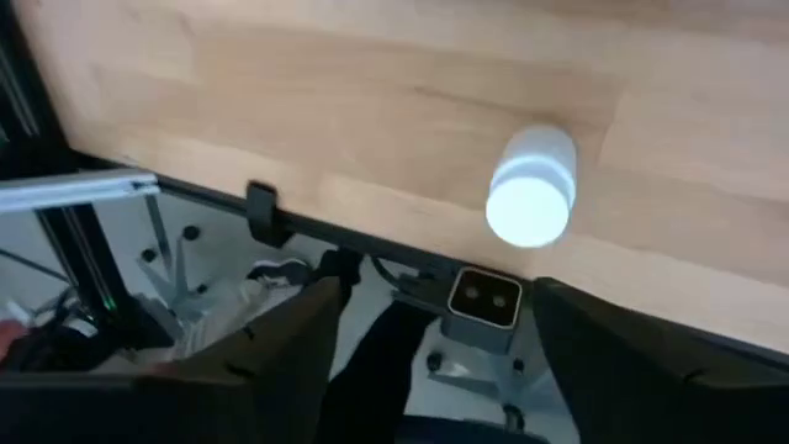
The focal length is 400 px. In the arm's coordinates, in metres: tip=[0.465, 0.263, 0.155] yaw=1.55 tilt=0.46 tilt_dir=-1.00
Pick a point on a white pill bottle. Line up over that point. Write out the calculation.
White pill bottle: pixel (533, 184)
Spot straight below the gripper: (519, 114)
Offset right in the image ≈ 0.017 m
Offset up in the image ≈ -0.006 m
Image right, in the arm's axes = (cos(yaw), sin(yaw)) = (cos(1.55), sin(1.55)) = (0.021, 1.000)
Image up, in the arm's axes = (-sin(yaw), cos(yaw)) = (-1.000, 0.021)
Move = offset right × image right + offset up × image up = 0.017 × (0.021, 1.000) + (-0.006) × (-1.000, 0.021) = (0.006, 0.017) m
New position = tip + move = (0.465, 0.263) + (0.006, 0.017) = (0.471, 0.280) m
Distance to move = √(0.006² + 0.017²) = 0.018 m
Already lined up (within 0.02 m)? 0.018 < 0.02, so yes
